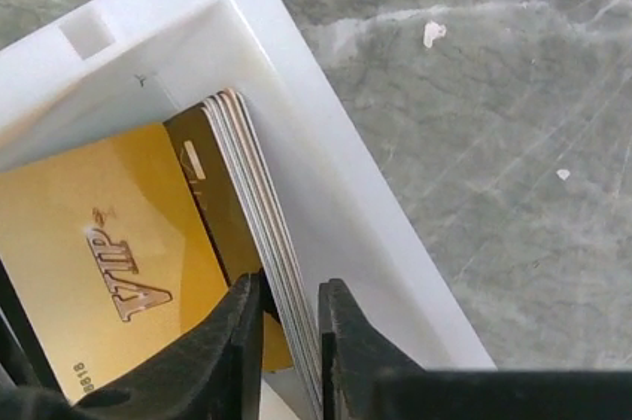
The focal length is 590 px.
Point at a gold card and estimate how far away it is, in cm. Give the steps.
Location: (93, 227)
Opposite edges: (18, 296), (199, 218)
Span in the image = √((199 - 18)² + (296 - 218)²) = 197 px
Physical span ≈ 5.0 cm
Distance = focal length · physical span / span in the image = 590 · 5.0 / 197 = 15.0 cm
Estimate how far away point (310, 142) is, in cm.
12.0
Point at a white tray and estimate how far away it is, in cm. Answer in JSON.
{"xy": [198, 26], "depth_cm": 11.4}
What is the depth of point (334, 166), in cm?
12.1
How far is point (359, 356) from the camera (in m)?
0.09
